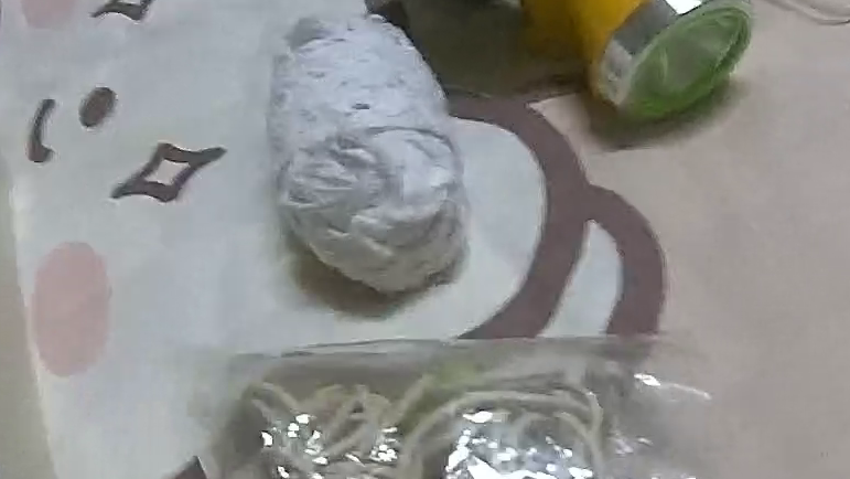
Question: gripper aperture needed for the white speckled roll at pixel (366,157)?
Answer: 0.044 metres.

